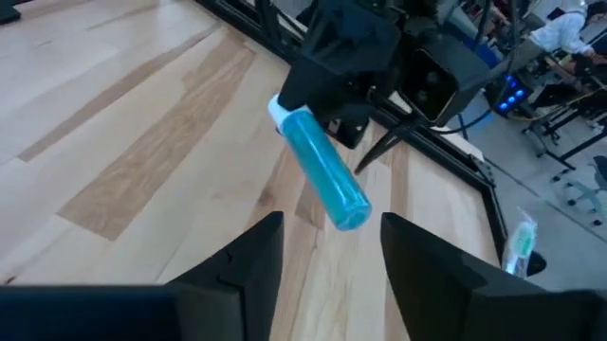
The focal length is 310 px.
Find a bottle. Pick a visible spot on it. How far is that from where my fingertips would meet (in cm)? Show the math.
Where the fingertips would meet: pixel (333, 223), depth: about 10.9 cm
Bottle: pixel (344, 200), depth: about 14.9 cm
Forward = object depth - fingertip depth = 14.9 - 10.9 = 4.0 cm
Right of the fingertips: about 0.9 cm
Down from the fingertips: about -0.4 cm
Total distance = sqrt(forward^2 + right^2 + down^2) = sqrt(4.0^2 + 0.9^2 + (-0.4)^2) = 4.1 cm
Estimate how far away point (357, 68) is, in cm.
19.1
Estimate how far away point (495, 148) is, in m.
3.44
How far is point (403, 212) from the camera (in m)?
0.45
